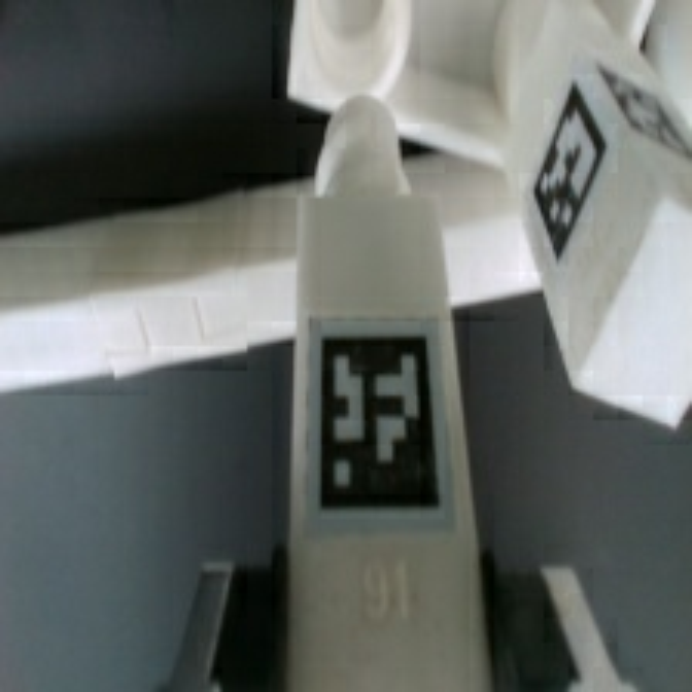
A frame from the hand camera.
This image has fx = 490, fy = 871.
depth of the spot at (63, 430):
236 millimetres.
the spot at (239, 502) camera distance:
265 millimetres.
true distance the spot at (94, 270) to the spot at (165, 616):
169 millimetres.
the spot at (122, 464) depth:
248 millimetres.
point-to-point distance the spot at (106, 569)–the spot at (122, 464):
57 millimetres.
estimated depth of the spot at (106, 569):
281 millimetres.
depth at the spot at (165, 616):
303 millimetres.
